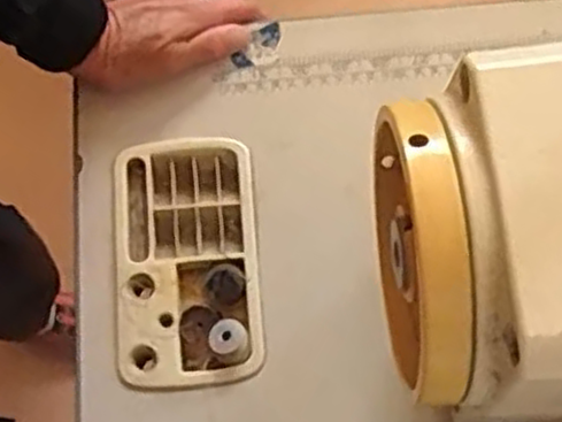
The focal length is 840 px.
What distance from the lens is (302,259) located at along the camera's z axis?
510 mm

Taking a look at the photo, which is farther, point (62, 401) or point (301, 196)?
point (62, 401)

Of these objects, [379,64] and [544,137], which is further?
[379,64]

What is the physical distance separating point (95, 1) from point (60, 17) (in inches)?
0.97

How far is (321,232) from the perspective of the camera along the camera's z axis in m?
0.516

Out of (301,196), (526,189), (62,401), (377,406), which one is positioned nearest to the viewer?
(526,189)

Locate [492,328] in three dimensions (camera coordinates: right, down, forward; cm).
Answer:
(6.7, 3.7, 26.9)

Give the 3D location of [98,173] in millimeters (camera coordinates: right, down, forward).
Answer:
(-112, -23, 516)

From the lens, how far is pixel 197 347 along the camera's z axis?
48.7cm

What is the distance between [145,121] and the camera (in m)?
0.524

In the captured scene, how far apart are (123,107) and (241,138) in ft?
0.249

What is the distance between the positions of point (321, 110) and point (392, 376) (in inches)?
6.70

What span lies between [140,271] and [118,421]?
86 mm

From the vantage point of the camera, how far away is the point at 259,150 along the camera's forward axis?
1.730ft

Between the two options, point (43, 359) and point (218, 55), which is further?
point (43, 359)

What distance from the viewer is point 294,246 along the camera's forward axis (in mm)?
512

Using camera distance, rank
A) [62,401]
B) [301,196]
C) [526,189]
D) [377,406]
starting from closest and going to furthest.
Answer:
[526,189]
[377,406]
[301,196]
[62,401]

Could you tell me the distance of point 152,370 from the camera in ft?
1.567

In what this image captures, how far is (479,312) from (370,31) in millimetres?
308

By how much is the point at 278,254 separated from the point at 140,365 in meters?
0.104

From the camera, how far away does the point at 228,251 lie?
19.89 inches

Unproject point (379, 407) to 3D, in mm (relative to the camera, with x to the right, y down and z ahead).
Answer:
(55, 110, 474)

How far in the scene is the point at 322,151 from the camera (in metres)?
0.530
